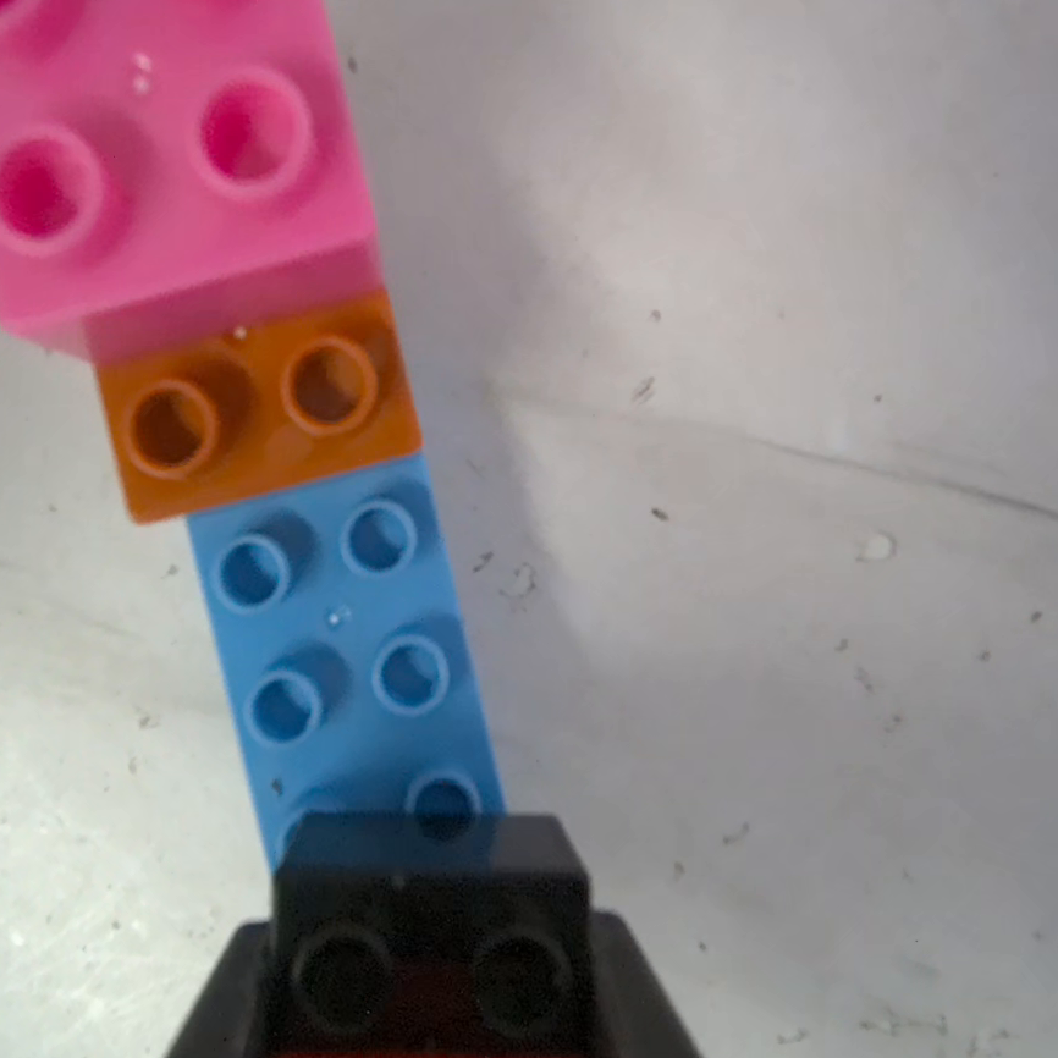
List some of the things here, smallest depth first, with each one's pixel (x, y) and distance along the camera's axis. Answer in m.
- orange toy block: [247, 413]; 0.086 m
- blue toy block: [332, 602]; 0.100 m

